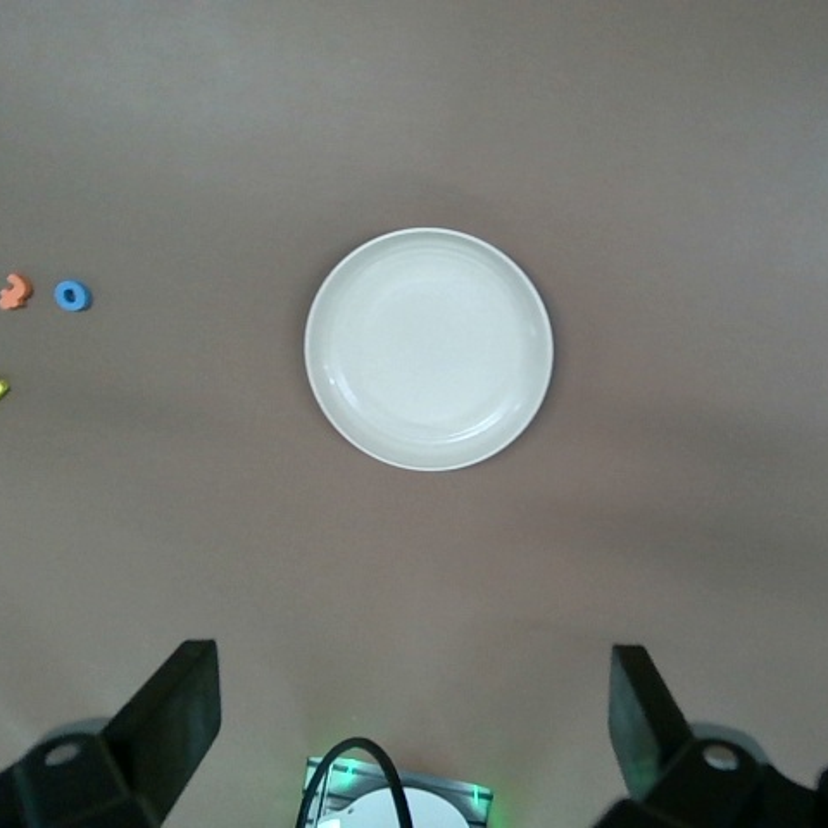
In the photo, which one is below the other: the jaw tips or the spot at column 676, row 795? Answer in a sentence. The spot at column 676, row 795 appears below the jaw tips in the photo.
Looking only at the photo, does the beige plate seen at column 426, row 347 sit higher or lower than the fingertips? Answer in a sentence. The beige plate seen at column 426, row 347 is higher in the photo.
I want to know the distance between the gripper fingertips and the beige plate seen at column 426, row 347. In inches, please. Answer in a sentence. The beige plate seen at column 426, row 347 is 16.1 inches away.
